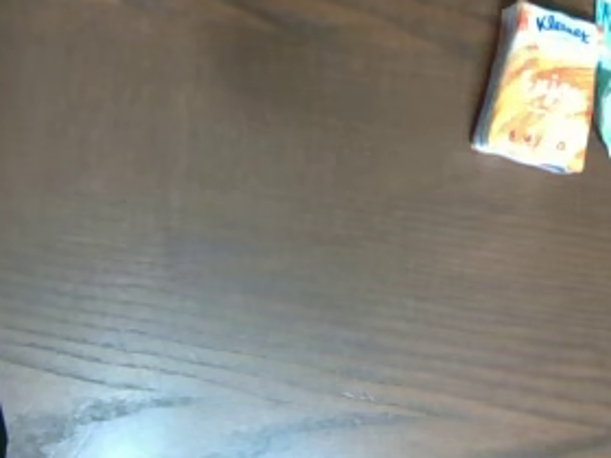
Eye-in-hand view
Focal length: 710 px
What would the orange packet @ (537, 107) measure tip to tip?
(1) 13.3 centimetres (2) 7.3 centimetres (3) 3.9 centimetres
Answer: 2
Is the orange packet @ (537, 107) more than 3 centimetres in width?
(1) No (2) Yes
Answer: 2
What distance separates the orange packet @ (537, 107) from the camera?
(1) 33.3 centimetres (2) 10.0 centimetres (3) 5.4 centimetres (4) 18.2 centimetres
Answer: 1
